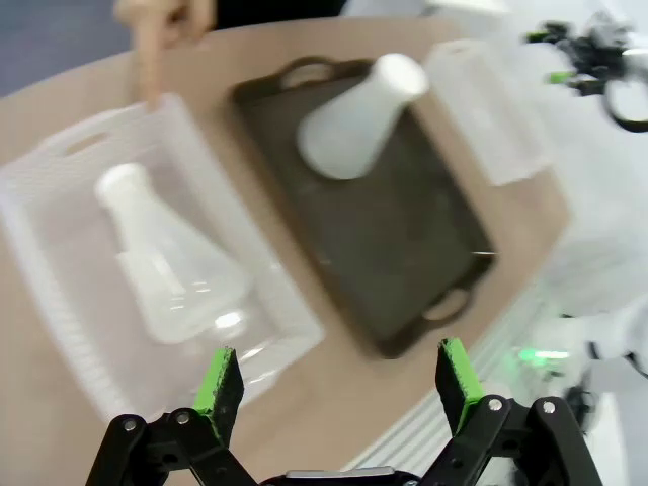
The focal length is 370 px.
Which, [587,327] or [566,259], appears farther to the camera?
[566,259]

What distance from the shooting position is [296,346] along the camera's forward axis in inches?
13.19

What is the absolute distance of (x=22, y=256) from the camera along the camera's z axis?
0.25 metres

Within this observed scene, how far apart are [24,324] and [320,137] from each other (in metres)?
0.39

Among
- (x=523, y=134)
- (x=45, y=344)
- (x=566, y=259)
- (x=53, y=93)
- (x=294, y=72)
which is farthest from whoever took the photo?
(x=566, y=259)

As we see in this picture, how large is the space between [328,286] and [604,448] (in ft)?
4.40

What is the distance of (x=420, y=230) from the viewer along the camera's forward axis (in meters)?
0.52

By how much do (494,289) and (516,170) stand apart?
0.22m

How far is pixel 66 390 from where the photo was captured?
28.7 cm

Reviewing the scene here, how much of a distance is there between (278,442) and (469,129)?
0.58m

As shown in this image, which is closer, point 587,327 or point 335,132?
point 335,132

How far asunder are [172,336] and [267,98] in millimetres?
332

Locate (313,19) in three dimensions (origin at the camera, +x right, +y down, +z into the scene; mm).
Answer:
(-17, -393, 551)

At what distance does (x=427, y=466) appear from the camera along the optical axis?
591 mm

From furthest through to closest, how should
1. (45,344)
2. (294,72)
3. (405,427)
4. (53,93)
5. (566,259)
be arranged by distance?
(566,259) → (405,427) → (294,72) → (53,93) → (45,344)

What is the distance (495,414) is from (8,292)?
420 millimetres

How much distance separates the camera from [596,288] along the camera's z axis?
1.21m

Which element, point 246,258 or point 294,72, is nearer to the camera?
point 246,258

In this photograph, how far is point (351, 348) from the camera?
0.43m

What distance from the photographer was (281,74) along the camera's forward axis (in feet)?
1.50

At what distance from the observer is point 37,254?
29.9cm

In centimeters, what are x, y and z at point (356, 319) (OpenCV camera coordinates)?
(4.1, 8.7, 44.0)

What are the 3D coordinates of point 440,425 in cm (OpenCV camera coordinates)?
(22.7, 34.3, 62.7)
